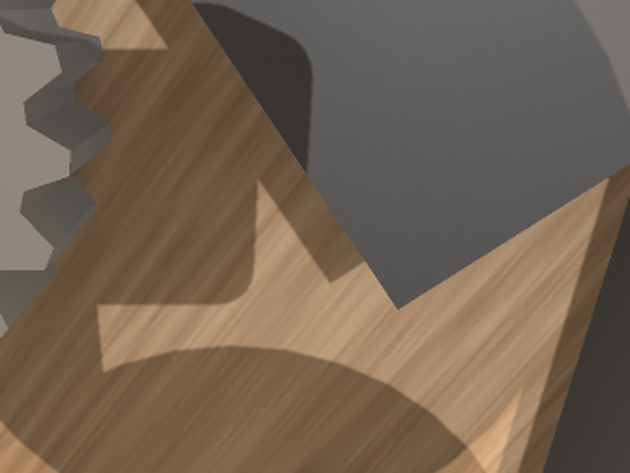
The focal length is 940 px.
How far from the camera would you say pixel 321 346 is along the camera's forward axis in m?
0.113

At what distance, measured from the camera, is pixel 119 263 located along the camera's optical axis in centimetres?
11.0

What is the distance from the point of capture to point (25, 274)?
0.099 meters

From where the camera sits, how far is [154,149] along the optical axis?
10.7cm

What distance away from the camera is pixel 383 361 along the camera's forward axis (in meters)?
0.114

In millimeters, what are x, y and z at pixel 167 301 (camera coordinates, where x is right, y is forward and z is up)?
(-18, 111, -8)

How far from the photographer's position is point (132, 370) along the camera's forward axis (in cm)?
11.3

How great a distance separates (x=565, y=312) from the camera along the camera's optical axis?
0.113 m

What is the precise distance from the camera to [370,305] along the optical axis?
0.112 meters
